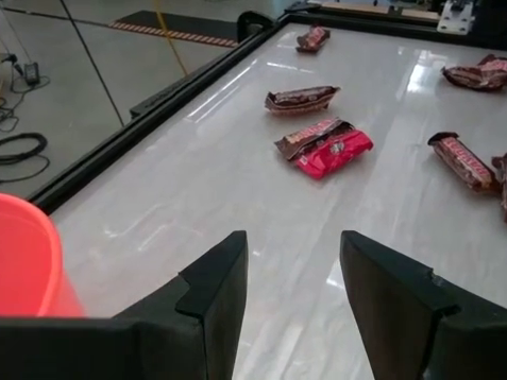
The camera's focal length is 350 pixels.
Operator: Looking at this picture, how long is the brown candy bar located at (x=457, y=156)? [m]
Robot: Looks like 0.086 m.
